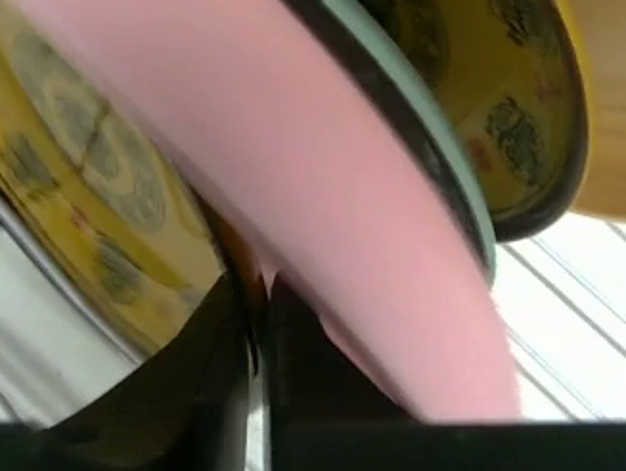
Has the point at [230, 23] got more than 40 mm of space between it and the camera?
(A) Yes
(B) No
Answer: A
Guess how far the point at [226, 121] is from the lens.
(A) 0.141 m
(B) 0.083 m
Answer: B
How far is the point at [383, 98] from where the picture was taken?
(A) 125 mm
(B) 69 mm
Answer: A
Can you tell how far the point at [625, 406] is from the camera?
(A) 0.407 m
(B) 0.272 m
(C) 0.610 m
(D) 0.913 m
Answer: B
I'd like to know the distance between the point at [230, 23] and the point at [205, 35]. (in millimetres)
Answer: 4 mm
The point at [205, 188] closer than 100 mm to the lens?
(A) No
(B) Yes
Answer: B
